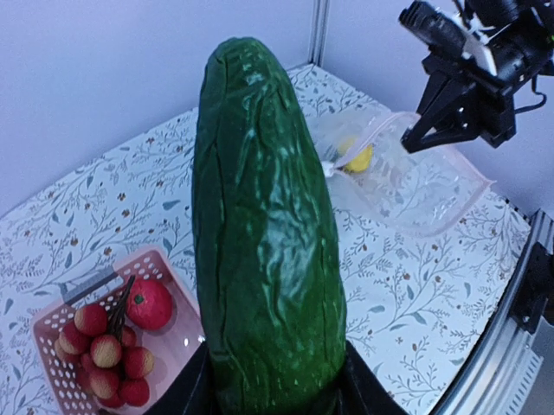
Prompt: Range to the surface at (38, 188)?
(1) 18.7 inches
(2) 9.7 inches
Response: (1) 18.7 inches

Prompt: How distant is the surface at (490, 68) from the surface at (38, 188)?
(1) 56.9 inches
(2) 28.8 inches
(3) 79.9 inches
(4) 40.5 inches
Response: (2) 28.8 inches

Prompt: Who is nearer to the camera, the surface at (490, 68) or the surface at (497, 151)?
(1) the surface at (497, 151)
(2) the surface at (490, 68)
Response: (2) the surface at (490, 68)

Prompt: Is the surface at (337, 29) less than 70 inches away from where the picture was taken?
(1) No
(2) Yes
Response: (2) Yes

Prompt: Between the surface at (100, 130) and the surface at (337, 29), how far is it?
(1) 41.1 inches
(2) 25.2 inches
Response: (2) 25.2 inches

